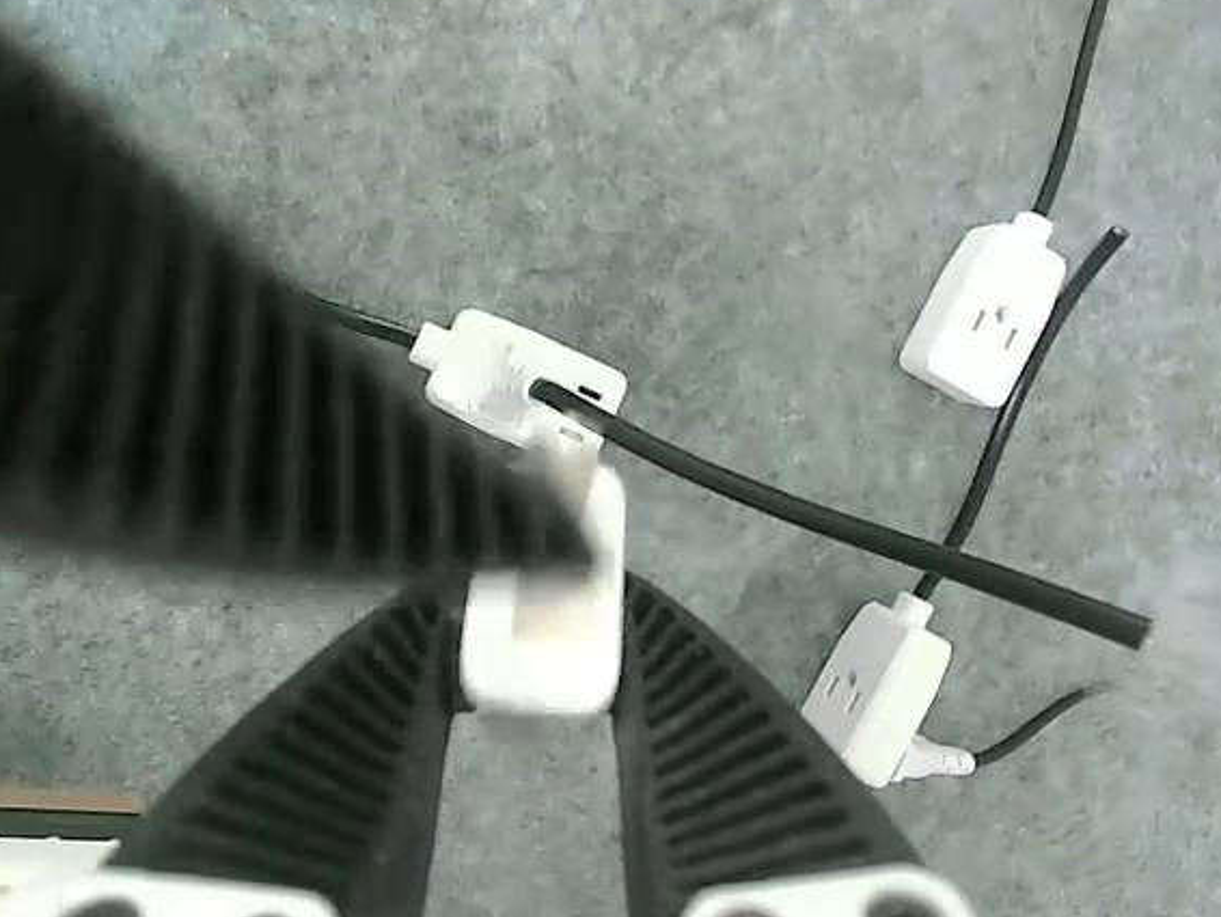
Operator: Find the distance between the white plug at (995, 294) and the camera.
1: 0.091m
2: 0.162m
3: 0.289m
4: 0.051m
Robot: 3
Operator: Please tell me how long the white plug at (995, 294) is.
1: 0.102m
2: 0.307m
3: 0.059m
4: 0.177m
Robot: 3
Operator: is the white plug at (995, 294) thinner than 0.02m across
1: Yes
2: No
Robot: 2
